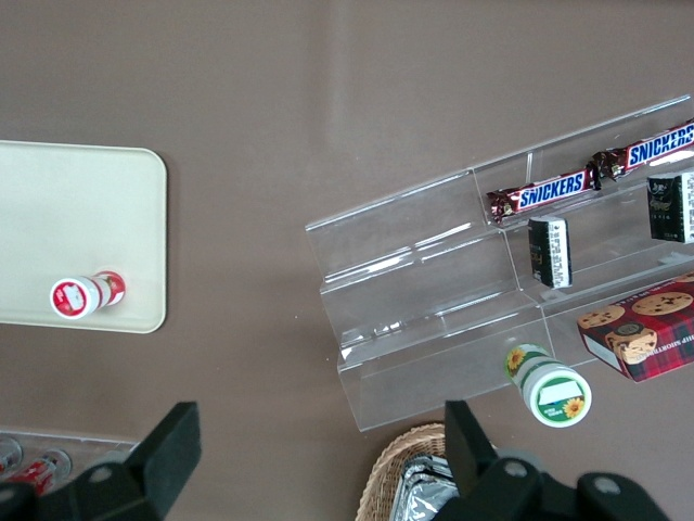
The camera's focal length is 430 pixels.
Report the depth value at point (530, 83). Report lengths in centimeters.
55.5 centimeters.
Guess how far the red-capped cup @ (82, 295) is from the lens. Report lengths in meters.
0.529 meters.
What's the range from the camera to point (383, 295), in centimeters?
59.6 centimeters.
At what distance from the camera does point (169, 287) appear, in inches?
24.1 inches.
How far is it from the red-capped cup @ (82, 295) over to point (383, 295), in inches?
14.9 inches.
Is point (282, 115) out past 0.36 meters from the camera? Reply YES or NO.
YES.
